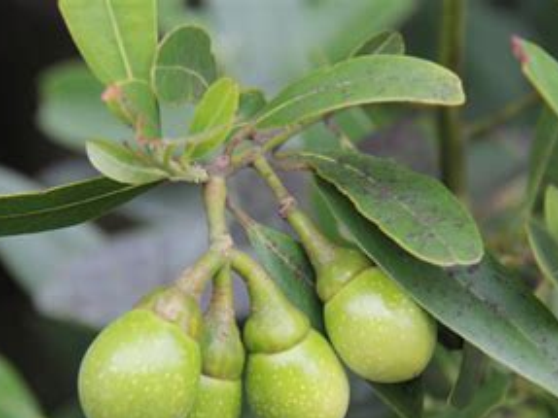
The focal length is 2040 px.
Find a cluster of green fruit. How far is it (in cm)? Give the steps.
Pixel: (267, 358)
Endpoints: (80, 397), (422, 312)
Size in pixels = sqrt((422 - 80)**2 + (397 - 312)**2) = 352 px
True size ~ 5.8 cm
Distance = focal length * true size / size in pixels = 2040 * 5.8 / 352 = 33.6 cm
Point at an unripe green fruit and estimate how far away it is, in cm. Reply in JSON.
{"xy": [139, 378], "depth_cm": 32.3}
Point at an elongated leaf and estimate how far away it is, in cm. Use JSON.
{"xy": [483, 310], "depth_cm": 34.5}
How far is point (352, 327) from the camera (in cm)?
33.8
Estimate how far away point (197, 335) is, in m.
0.336
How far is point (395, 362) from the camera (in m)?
0.337
